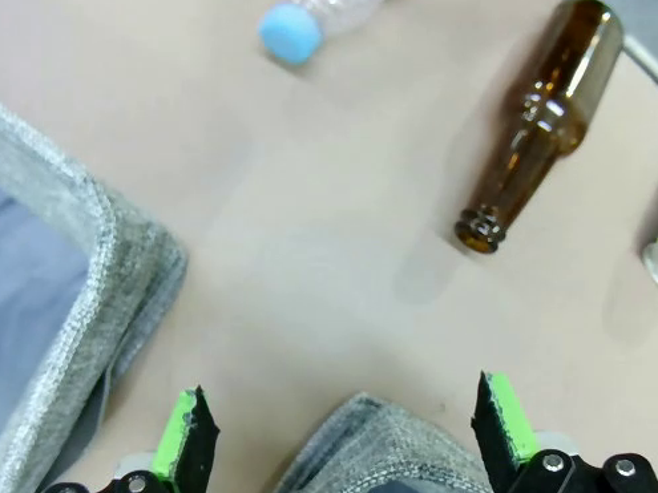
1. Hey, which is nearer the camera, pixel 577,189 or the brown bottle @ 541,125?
brown bottle @ 541,125
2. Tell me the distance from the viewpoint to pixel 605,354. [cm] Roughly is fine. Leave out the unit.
27
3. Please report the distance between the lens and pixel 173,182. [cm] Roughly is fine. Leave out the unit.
25
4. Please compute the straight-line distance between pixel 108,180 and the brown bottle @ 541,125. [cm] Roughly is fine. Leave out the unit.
24
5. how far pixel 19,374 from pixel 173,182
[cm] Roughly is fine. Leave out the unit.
14
